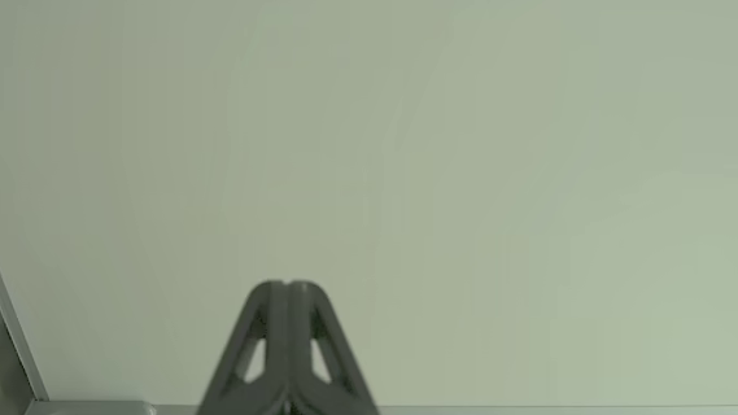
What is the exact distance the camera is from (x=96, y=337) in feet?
2.558

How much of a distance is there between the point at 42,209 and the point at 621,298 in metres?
0.691

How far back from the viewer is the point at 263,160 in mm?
680

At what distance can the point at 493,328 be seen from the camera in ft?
2.658

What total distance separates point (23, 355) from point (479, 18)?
69.8cm

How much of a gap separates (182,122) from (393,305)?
1.103 feet

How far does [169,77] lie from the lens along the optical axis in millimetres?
630

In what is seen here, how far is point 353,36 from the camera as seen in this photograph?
0.626 metres

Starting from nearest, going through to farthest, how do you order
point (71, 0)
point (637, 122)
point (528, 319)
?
point (71, 0) < point (637, 122) < point (528, 319)

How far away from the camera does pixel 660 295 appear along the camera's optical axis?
2.586 ft

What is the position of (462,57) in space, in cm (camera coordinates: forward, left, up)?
(64.2, -8.7, 14.3)

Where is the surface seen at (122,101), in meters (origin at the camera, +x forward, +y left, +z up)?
(0.637, 0.255, 0.112)

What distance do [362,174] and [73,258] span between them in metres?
0.364

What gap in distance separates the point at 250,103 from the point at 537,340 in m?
0.464

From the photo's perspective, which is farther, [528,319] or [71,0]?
[528,319]

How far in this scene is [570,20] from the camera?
62.8 centimetres

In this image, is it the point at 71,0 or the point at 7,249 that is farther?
the point at 7,249

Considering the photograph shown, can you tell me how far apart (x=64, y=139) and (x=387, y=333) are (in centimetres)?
45.2

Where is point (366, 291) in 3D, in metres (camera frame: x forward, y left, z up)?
(0.772, 0.003, -0.102)

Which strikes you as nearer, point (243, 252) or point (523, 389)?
point (243, 252)

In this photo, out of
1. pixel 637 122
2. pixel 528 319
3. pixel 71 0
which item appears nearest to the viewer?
pixel 71 0

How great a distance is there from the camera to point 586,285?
782mm

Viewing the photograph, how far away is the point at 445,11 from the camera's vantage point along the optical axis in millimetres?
620
